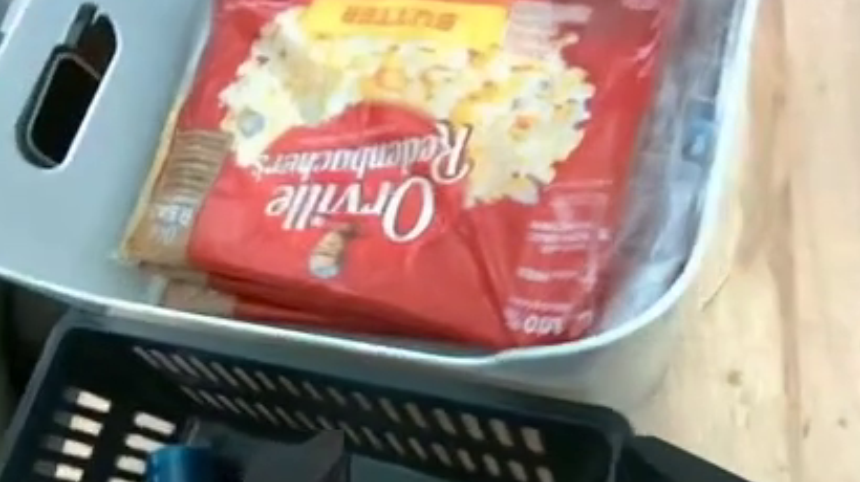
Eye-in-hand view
[request] Where the black slotted basket at (368, 413) is the reference, is the grey tub at (15, 210) right or left of it in the photo?
[reply] left
[request] In screen terms, is the black slotted basket at (368, 413) up or down from the grey tub at (15, 210)?
[reply] down
[request] Would the gripper's fingertips be past the grey tub at (15, 210) after a 5 cm push forward? Write 1 for yes and 0 for no.
[reply] 0
[request] Does a forward translation of 10 cm carry the gripper's fingertips past the point level with the black slotted basket at (368, 413)? Write 1 for yes and 0 for no.
[reply] 1
